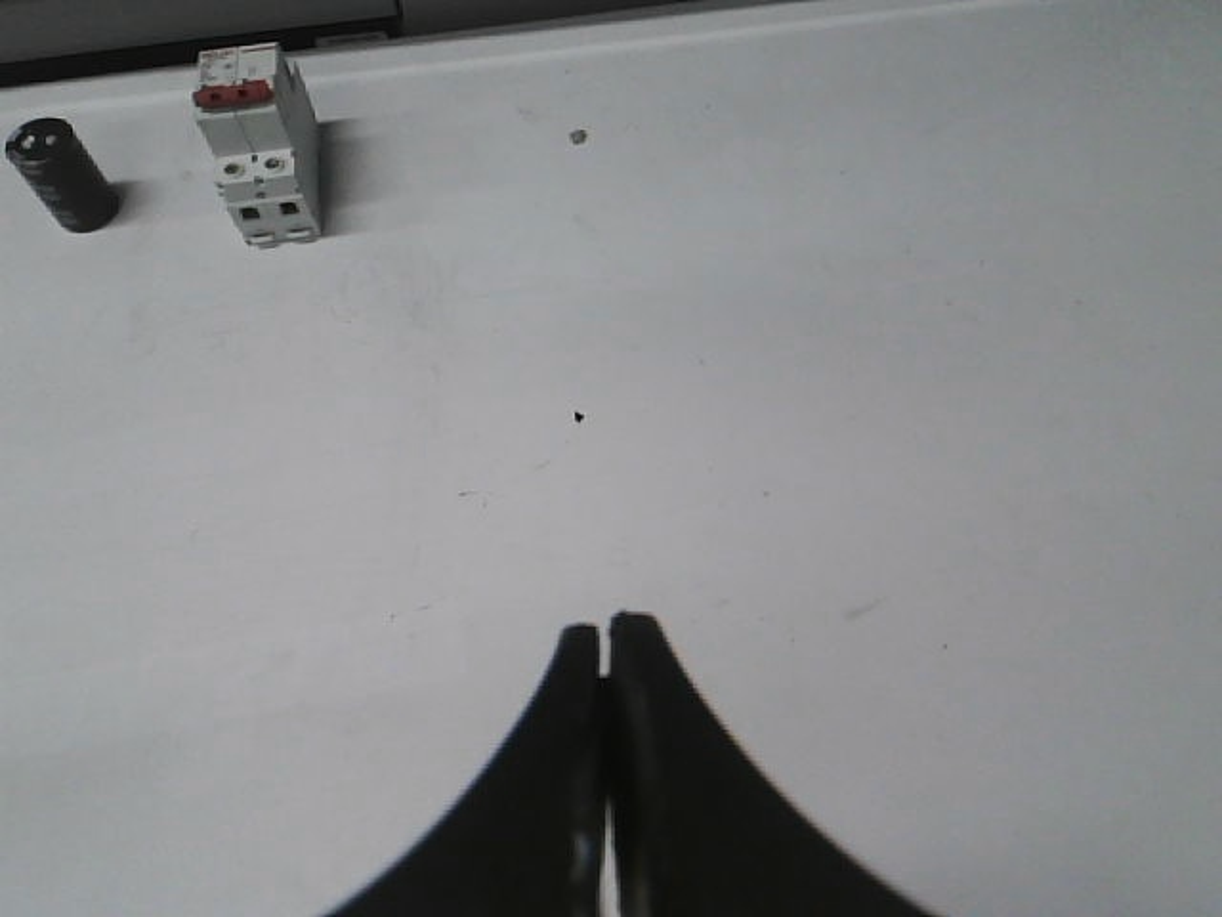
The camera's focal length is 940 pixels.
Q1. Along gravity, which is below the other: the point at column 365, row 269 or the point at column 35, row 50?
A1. The point at column 365, row 269

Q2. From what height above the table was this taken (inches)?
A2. ~13.5 inches

